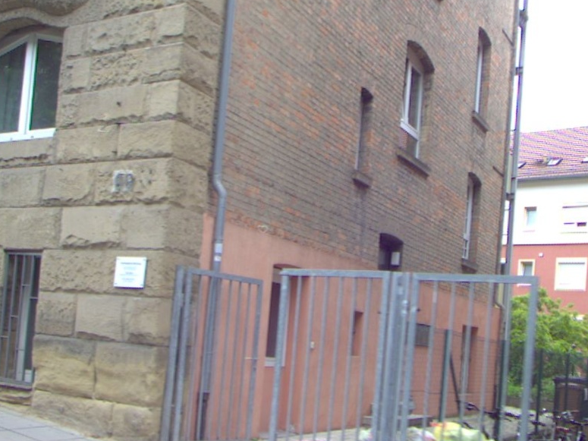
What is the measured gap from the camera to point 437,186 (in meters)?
14.7

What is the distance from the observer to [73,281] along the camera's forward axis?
8.09 m

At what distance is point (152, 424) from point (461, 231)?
1015cm

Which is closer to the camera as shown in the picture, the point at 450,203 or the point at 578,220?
the point at 450,203

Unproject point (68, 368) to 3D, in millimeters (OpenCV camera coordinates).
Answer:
(-2436, 1537, 7929)

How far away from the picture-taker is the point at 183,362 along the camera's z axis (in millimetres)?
7602

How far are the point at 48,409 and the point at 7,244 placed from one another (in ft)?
6.44

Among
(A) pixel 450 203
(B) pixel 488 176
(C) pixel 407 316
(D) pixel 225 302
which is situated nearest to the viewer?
(C) pixel 407 316

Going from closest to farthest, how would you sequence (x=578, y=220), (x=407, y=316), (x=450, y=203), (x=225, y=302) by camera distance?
1. (x=407, y=316)
2. (x=225, y=302)
3. (x=450, y=203)
4. (x=578, y=220)

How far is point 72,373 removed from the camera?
7.90 metres

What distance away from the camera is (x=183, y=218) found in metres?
7.79

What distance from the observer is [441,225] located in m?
14.9

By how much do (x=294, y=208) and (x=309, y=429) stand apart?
2.87m

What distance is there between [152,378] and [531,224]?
37.2 meters

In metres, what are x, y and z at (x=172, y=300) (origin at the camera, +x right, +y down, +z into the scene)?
(-1.24, 0.79, 7.61)

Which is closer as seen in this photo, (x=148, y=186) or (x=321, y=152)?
(x=148, y=186)

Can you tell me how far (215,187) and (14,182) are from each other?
246 cm

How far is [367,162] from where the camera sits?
473 inches

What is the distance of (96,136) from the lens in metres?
8.26

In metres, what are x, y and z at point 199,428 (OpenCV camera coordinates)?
(-1.00, 2.11, 7.70)

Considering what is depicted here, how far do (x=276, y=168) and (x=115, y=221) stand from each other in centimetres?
248

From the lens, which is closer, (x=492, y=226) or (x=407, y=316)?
(x=407, y=316)

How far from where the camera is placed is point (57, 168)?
27.9 ft
